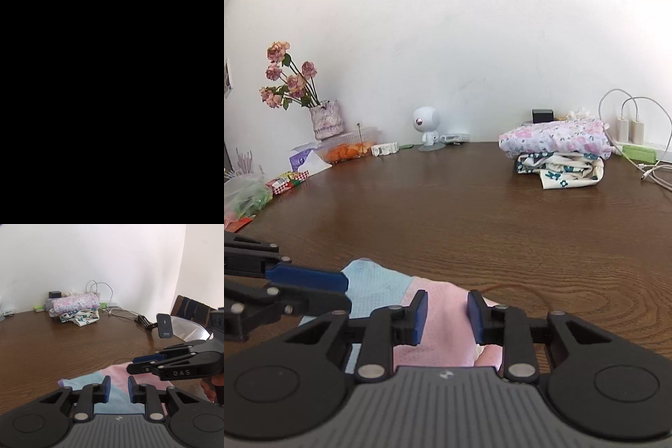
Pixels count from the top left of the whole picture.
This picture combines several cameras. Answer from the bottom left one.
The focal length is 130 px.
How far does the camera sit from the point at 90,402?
7.1cm

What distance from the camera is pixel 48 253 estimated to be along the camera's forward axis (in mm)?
524

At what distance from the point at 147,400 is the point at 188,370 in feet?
0.285

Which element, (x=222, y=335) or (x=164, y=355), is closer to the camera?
(x=222, y=335)

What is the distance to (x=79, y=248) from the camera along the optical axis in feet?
1.967

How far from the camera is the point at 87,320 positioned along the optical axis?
1.677ft

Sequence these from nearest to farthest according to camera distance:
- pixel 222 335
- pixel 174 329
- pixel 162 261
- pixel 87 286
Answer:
1. pixel 222 335
2. pixel 87 286
3. pixel 174 329
4. pixel 162 261

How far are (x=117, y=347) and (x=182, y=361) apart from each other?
0.767ft

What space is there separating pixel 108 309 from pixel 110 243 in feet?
1.505

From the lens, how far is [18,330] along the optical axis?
38.1 centimetres

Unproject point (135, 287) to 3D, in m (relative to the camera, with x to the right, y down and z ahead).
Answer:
(0.172, -0.379, 0.934)

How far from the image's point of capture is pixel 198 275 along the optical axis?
0.949m

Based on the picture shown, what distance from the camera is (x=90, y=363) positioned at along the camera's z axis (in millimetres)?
283

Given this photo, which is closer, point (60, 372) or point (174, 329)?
point (60, 372)

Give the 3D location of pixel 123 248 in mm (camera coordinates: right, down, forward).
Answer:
(68, -609, 732)

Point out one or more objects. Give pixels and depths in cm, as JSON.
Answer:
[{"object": "phone stand", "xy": [164, 326], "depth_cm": 42.4}]

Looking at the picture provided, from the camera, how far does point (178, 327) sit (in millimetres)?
789

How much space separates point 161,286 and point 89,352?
104.2 cm
